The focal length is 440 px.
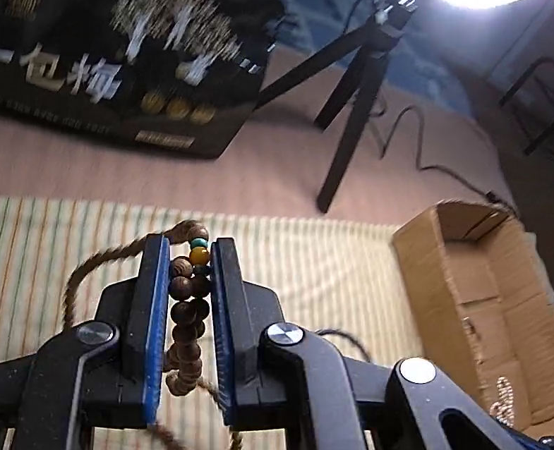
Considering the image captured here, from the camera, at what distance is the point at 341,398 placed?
0.220ft

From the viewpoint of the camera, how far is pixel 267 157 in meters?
0.408

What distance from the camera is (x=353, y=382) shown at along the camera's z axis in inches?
3.05

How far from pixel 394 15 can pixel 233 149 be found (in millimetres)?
185

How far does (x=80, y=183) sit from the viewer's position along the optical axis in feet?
0.957

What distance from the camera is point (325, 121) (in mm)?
469

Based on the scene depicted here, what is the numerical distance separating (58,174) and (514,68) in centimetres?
235.2

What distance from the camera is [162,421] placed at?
24.0 centimetres

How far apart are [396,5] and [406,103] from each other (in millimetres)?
335

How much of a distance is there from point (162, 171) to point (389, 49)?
0.692 ft

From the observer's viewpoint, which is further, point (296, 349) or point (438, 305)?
point (438, 305)

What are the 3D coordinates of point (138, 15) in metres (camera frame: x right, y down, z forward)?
(-0.092, -0.143, 0.262)

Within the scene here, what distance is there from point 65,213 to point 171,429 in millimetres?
159

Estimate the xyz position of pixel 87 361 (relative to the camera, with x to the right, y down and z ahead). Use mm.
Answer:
(-32, 26, 71)

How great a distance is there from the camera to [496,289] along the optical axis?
1.530ft

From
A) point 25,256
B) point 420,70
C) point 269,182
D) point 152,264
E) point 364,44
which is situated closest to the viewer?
point 152,264

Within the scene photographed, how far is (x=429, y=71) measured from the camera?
0.782 meters

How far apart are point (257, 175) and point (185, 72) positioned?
0.123m

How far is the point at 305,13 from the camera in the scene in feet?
2.167

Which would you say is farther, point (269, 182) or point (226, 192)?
point (269, 182)

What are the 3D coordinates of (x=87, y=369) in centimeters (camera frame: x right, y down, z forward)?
(-3.2, 2.8, 7.1)

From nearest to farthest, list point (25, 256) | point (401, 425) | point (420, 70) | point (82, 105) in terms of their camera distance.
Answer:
point (401, 425) → point (25, 256) → point (82, 105) → point (420, 70)

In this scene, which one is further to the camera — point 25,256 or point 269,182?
point 269,182
